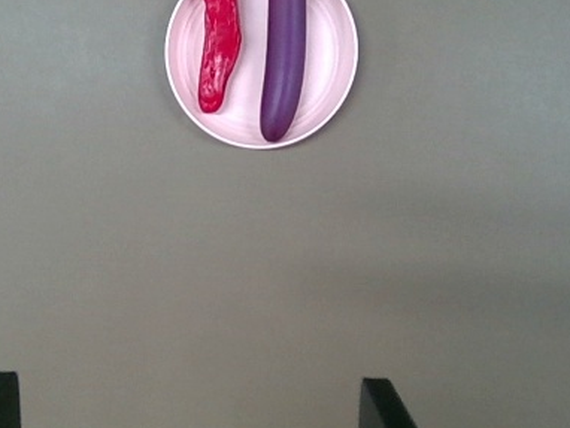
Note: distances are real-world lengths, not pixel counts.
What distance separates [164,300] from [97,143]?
0.193 meters

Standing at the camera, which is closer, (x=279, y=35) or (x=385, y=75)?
(x=279, y=35)

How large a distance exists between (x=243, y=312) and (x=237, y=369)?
2.69 inches

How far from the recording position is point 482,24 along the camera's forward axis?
622 millimetres

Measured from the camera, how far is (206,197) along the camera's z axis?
0.639 m

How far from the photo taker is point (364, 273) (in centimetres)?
66.0

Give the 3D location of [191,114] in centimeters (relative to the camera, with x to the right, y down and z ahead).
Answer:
(-9.9, -10.6, 60.1)

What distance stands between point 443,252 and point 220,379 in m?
0.291

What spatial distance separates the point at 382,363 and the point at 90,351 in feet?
1.108

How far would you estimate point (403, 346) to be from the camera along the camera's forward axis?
0.675 m

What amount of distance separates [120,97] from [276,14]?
19.4 centimetres

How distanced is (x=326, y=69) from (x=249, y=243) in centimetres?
20.7

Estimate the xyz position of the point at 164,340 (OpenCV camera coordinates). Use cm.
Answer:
(-14.0, 14.6, 66.4)

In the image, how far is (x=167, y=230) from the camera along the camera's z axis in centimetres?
64.3

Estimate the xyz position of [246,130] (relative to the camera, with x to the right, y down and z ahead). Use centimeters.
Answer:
(-4.2, -9.0, 62.1)

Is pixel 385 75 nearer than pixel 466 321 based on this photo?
Yes

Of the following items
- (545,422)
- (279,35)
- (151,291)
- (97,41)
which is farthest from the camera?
(545,422)

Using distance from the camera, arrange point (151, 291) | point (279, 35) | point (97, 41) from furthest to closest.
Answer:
point (151, 291) > point (97, 41) > point (279, 35)

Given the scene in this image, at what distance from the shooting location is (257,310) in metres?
0.662

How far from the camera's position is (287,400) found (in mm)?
679

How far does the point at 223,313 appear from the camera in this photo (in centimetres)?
66.1

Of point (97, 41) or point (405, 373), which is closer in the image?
point (97, 41)

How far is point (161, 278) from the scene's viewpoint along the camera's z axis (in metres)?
0.652
